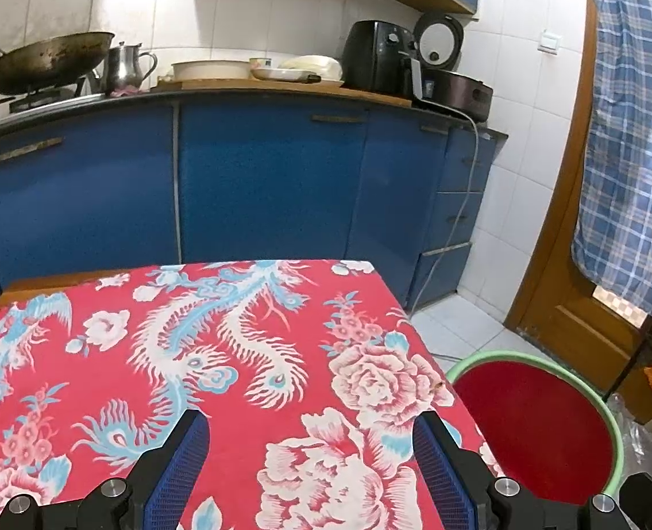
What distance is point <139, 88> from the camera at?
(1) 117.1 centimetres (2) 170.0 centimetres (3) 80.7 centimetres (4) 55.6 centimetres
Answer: (3)
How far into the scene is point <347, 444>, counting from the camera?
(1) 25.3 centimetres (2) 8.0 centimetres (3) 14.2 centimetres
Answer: (1)
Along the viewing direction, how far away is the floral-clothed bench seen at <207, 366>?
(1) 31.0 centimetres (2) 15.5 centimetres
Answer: (1)
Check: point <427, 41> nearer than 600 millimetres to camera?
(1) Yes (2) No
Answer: (2)
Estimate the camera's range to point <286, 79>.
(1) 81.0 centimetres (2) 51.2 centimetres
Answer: (1)
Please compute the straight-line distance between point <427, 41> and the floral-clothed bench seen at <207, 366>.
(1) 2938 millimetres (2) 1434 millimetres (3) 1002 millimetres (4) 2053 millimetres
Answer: (2)
